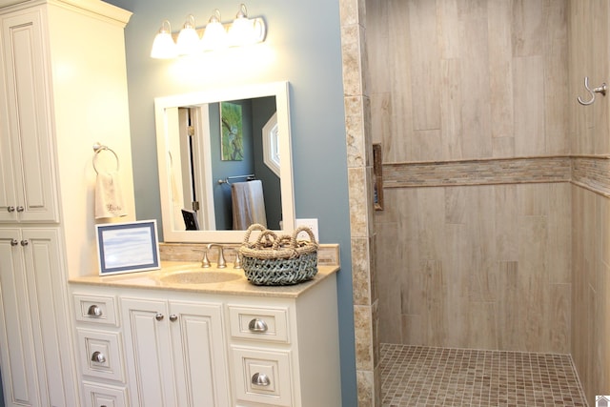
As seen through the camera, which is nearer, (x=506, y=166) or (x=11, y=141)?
(x=11, y=141)

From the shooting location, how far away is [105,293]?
8.33ft

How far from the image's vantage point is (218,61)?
2.74 meters

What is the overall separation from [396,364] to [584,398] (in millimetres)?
1101

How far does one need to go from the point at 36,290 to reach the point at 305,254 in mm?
1430

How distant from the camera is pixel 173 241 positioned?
2.93 m

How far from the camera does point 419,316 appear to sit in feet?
12.5

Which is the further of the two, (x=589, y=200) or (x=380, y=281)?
(x=380, y=281)

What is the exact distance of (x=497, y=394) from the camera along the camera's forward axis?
300 centimetres

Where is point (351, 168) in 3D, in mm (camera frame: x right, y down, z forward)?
(214, -163, 2504)

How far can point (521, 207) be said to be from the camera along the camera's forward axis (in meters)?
3.51

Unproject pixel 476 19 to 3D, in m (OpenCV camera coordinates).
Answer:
(1.11, -1.19, 3.51)

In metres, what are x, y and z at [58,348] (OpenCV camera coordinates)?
(-1.22, 0.72, 2.68)

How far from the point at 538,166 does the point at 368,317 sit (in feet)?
5.54

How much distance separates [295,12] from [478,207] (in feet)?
6.03

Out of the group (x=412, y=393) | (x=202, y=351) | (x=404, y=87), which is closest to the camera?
(x=202, y=351)

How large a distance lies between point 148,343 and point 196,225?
2.25ft

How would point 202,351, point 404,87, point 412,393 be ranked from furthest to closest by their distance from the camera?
point 404,87, point 412,393, point 202,351

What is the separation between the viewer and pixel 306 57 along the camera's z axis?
8.41 ft

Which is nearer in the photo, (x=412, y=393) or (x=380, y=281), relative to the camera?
(x=412, y=393)

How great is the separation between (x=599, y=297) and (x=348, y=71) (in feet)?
5.09

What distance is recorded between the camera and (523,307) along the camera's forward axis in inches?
140

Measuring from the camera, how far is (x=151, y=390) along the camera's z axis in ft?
8.10
